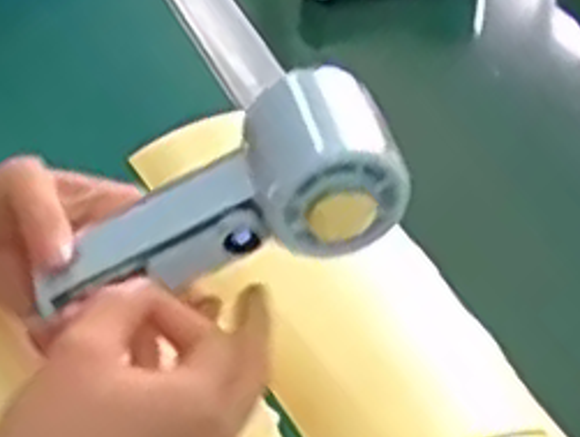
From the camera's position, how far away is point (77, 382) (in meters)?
0.451

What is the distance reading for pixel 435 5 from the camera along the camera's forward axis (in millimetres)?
959

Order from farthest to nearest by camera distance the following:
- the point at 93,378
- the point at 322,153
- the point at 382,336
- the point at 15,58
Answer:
the point at 15,58 > the point at 382,336 > the point at 322,153 > the point at 93,378

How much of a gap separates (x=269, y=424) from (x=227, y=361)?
84 mm

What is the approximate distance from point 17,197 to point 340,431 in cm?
18.1

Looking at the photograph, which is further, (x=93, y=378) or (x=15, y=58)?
(x=15, y=58)

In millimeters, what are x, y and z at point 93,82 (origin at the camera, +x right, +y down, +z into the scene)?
(-126, -88, 880)

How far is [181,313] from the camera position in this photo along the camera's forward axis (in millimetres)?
508

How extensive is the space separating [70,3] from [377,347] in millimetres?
388

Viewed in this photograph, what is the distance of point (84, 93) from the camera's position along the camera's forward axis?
87.4 centimetres

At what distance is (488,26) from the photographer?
3.271 ft

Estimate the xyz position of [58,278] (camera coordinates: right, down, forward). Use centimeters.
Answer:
(-9.1, 2.4, 53.9)

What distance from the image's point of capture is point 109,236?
543 millimetres

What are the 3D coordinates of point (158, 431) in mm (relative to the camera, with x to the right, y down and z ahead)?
(-45, 73, 462)

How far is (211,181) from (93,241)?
0.053 metres

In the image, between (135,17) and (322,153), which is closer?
(322,153)

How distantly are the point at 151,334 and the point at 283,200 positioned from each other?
72 millimetres

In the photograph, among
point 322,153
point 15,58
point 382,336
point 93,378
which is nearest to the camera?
point 93,378

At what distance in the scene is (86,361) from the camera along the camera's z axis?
1.493ft

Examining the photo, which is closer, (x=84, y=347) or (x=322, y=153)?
(x=84, y=347)

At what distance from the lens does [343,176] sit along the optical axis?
51.6 centimetres

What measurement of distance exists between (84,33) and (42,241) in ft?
1.218

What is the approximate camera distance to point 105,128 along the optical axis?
88.3 centimetres
